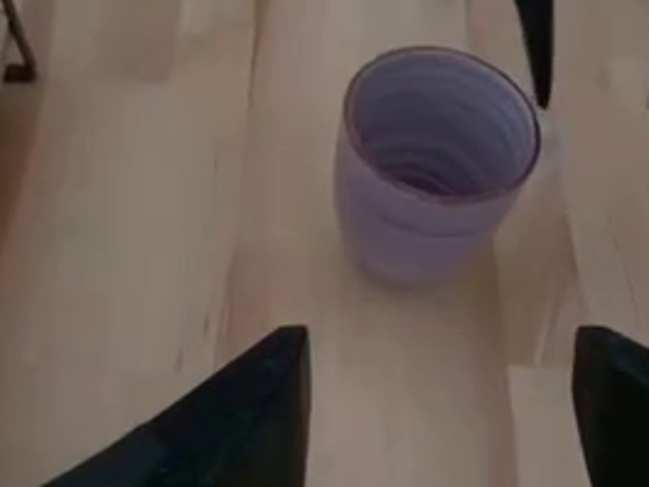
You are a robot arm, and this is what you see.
distance camera to the point at (148, 13): 499 millimetres
the point at (534, 143) z distance from camera: 345 millimetres
estimated depth of the point at (35, 382): 370 millimetres
Euclidean the point at (35, 382)–the point at (534, 143): 248 millimetres
depth at the point at (256, 308): 402 millimetres
further back: the point at (13, 257) or the point at (151, 431): the point at (13, 257)
the point at (546, 220) distance from viewpoint: 448 millimetres
